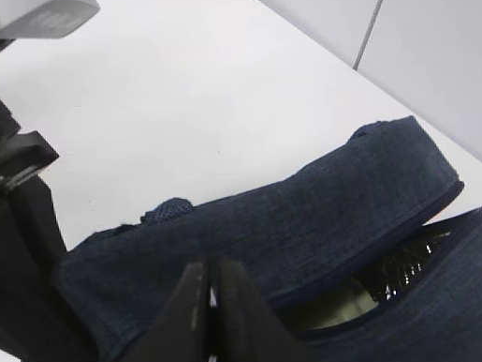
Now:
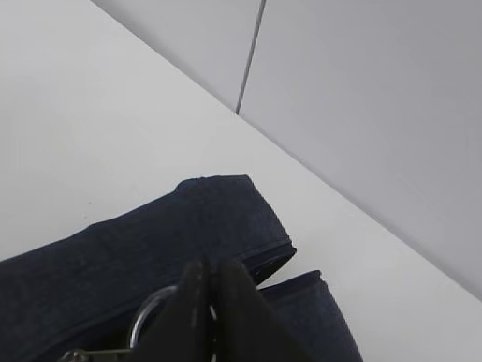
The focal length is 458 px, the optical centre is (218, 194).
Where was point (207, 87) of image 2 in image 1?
[324, 48]
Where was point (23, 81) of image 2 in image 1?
[150, 41]
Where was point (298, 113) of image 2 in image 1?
[429, 72]
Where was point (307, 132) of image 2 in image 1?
[438, 92]
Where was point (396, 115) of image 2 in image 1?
out of view
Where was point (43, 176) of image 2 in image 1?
[174, 130]
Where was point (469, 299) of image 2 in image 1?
out of view
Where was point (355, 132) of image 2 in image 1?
out of view
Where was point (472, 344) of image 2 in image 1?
out of view
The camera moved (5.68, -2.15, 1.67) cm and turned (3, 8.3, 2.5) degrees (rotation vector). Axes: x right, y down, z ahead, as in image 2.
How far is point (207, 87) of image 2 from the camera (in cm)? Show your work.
Same point in image 1: (324, 48)
Lens distortion: small
With the camera's turn undone = (324, 48) rotated by (-3, -8.3, -2.5) degrees = (249, 74)
Parallax in x = 249 − 207 = 42 px
Pixels from centre = 249 − 218 = 31 px
Depth = (focal length × move right − pixels from centre × move ahead) ÷ parallax = (458 × 5.68 − 31 × 1.67) ÷ 42 = (2601.44 − 51.77) ÷ 42 = 2549.67 ÷ 42 = 60.7 cm
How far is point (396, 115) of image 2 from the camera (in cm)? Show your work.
Same point in image 1: out of view, so can't triangulate
Depth ≈ 42.7 cm
